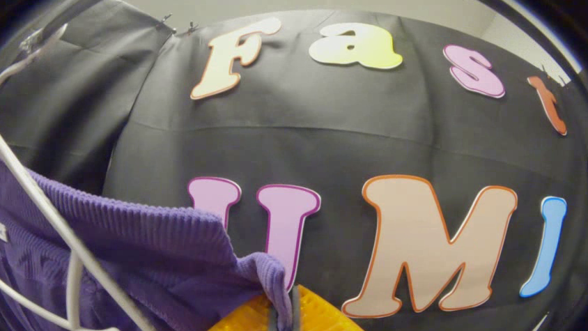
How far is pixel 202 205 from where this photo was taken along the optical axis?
0.45 m

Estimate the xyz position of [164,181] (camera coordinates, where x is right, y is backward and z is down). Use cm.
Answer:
(-32.3, -48.6, 3.6)

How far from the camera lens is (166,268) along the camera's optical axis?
0.11 metres

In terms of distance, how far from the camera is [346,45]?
19.94 inches

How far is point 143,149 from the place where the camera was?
0.52 metres

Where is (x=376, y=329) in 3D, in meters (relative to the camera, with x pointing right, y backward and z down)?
(0.159, -0.280, 0.332)

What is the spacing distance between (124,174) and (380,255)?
677 mm

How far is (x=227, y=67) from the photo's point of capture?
56.6cm

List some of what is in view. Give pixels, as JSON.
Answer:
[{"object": "white hanger", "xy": [52, 214]}]

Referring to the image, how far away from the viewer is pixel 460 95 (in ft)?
1.32

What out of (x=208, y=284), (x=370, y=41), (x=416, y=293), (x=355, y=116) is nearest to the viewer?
(x=208, y=284)

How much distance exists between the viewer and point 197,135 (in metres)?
0.51

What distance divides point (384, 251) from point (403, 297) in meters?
0.12

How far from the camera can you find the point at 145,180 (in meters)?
0.49

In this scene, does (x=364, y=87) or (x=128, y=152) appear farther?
(x=128, y=152)

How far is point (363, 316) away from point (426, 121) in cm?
44.8

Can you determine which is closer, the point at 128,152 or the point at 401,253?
the point at 401,253

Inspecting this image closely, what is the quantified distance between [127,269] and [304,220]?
12.07 inches
